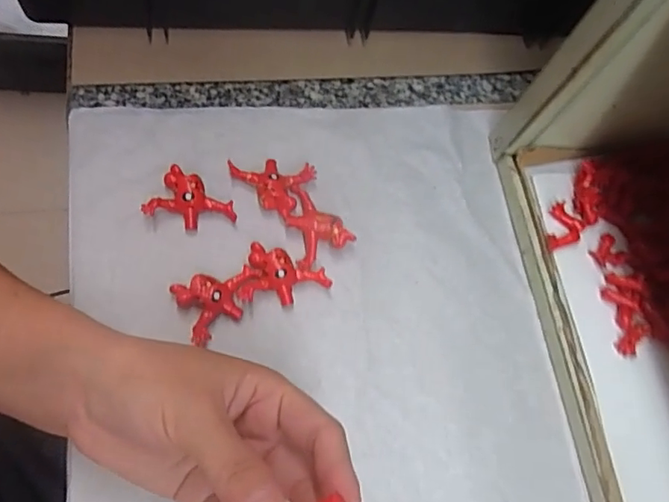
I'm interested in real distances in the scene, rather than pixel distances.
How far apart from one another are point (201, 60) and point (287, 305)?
0.165 metres

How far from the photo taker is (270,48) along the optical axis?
348mm

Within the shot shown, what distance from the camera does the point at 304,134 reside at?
0.332 m

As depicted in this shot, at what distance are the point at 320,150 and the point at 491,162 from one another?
11.0 cm

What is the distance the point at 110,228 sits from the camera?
0.292 m

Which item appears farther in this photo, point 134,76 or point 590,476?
point 134,76

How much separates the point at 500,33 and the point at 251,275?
245 millimetres

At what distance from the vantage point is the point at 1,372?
0.756ft

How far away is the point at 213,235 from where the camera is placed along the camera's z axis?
0.303m

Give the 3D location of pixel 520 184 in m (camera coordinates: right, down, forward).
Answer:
(0.111, -0.040, 0.336)

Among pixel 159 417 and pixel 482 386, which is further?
pixel 482 386

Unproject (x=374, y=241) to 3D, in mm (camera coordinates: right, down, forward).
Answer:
(23, -5, 318)

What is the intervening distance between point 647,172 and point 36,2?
36.7 cm

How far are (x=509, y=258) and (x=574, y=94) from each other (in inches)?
3.77

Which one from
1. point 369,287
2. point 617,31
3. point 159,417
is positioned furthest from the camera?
point 369,287

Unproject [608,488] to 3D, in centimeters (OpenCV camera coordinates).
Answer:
(13.3, 11.6, 27.6)

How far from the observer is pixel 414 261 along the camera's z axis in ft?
1.048

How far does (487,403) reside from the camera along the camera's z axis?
29.5 centimetres

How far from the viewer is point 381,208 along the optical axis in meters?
0.326

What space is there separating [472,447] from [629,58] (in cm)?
20.2

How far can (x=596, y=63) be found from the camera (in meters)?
0.266

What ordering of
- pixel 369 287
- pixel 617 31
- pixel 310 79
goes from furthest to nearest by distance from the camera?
pixel 310 79, pixel 369 287, pixel 617 31
